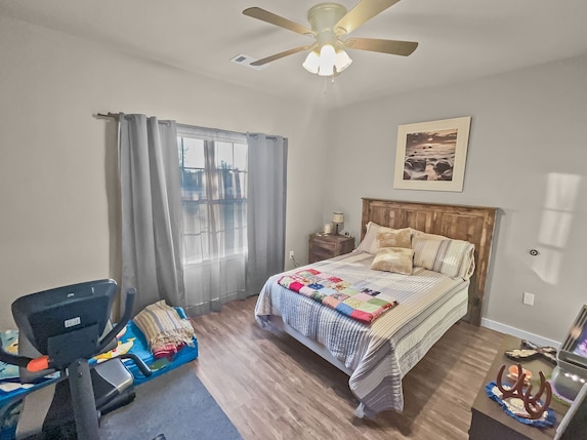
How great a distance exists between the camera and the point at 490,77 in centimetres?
264

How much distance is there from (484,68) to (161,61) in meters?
3.01

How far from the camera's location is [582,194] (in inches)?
88.7

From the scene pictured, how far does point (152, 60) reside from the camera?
2480mm

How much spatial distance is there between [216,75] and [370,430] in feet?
10.8

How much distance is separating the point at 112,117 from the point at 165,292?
1693mm

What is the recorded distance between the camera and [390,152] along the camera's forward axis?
3.44m

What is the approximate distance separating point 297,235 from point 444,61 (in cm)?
263

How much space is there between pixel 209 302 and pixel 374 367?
2019 millimetres

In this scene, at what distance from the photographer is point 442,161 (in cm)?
301

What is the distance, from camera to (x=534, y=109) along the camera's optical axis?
8.02ft

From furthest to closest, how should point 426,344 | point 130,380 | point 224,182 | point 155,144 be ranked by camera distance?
1. point 224,182
2. point 155,144
3. point 426,344
4. point 130,380

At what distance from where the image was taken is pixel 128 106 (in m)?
2.41

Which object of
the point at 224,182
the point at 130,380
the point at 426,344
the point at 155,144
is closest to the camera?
the point at 130,380

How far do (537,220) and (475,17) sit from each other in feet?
6.11

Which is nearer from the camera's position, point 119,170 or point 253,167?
point 119,170

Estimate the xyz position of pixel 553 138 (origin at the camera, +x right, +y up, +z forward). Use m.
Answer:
(2.32, 0.72, 2.36)

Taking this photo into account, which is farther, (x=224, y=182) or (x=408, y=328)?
(x=224, y=182)

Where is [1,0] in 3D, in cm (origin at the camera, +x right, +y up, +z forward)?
(-183, 138, 170)

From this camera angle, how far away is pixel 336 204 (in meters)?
4.13

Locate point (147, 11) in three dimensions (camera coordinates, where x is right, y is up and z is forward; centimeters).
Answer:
(-97, 137, 178)

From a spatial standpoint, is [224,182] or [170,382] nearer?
[170,382]

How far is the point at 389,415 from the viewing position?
5.68ft
